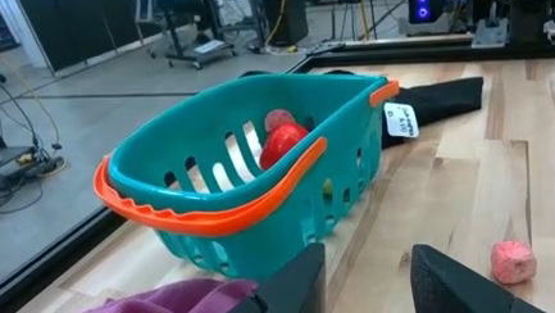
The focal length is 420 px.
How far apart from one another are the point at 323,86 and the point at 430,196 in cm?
15.5

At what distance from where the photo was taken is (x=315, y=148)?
0.264 metres

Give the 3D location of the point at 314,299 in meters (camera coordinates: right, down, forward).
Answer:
(0.007, 0.028, 0.079)

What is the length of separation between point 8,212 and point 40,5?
3139 millimetres

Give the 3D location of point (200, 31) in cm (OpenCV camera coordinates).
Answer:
(-83.4, -138.8, 490.5)

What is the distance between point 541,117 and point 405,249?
272mm

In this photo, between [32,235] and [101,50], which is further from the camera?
[101,50]

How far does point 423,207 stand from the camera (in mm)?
339

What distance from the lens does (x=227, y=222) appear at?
221 millimetres

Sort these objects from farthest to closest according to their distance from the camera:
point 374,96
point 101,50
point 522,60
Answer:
point 101,50, point 522,60, point 374,96

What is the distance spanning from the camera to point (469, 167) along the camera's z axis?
37.9cm

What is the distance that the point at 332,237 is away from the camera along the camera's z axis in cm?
32.9

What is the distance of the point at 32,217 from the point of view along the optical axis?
2.536m

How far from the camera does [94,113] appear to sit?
3.926 metres

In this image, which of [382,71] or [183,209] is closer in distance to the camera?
[183,209]

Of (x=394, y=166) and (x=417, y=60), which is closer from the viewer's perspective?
(x=394, y=166)

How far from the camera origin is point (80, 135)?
11.673ft

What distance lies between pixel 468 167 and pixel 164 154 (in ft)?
0.904

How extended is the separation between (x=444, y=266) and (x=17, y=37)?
5898 millimetres

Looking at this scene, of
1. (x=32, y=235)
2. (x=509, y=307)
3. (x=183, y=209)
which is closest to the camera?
(x=509, y=307)

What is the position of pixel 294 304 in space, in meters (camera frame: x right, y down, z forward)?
(0.003, 0.025, 0.070)

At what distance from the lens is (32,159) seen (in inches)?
123.81

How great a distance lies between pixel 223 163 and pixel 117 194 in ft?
0.507
